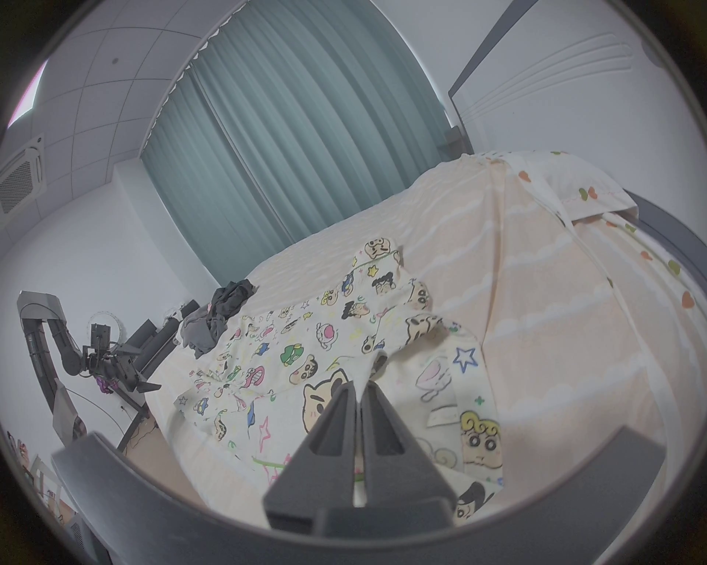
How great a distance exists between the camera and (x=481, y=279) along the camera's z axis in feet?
0.666

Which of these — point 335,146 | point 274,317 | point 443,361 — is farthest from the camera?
point 335,146

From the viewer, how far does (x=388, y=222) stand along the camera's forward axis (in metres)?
0.605

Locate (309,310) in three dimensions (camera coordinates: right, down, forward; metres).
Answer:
(-0.094, 0.061, 0.402)

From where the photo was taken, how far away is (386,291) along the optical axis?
0.314 meters

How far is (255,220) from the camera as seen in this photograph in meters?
1.803

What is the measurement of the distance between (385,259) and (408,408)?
0.267 metres

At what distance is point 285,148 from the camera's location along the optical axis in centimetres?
137.5

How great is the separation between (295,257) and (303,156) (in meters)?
0.980

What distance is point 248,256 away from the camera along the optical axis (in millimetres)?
2071

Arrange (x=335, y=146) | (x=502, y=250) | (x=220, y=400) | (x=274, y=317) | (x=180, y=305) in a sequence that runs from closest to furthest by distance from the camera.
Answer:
(x=502, y=250), (x=220, y=400), (x=274, y=317), (x=335, y=146), (x=180, y=305)

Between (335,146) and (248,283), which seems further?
(335,146)

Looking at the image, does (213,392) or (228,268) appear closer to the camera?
(213,392)

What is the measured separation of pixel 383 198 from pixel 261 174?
3.797ft

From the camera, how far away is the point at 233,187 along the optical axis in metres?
1.623

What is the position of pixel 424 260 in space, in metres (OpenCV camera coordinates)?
(0.117, -0.036, 0.301)

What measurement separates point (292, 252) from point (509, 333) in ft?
4.202

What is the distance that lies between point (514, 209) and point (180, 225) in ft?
10.651

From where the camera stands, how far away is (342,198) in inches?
61.55

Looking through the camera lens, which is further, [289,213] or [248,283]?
[289,213]

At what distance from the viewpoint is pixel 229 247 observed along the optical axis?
2065 millimetres

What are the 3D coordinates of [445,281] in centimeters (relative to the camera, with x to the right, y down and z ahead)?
(12.5, -0.2, 24.5)

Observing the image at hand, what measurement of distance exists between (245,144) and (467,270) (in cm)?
205.3
